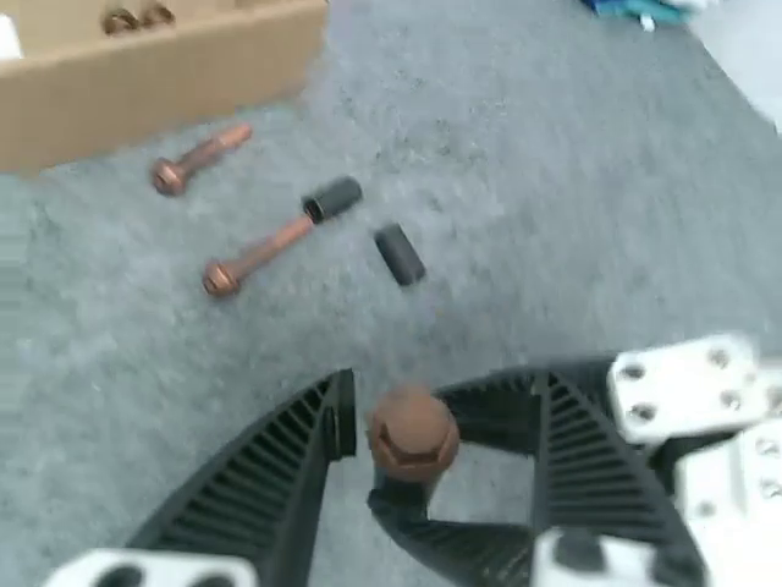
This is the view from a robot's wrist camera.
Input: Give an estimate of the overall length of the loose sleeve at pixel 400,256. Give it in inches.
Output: Around 1.5 inches.
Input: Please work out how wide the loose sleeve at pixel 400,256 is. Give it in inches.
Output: Around 0.7 inches.
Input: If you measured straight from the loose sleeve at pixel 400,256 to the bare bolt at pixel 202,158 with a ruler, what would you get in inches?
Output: Around 4.9 inches.
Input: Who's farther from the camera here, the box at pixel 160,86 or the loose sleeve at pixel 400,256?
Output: The loose sleeve.
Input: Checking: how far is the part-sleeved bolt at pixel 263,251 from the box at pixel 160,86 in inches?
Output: Around 3.8 inches.
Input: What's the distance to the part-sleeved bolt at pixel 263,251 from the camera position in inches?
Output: Around 11.8 inches.
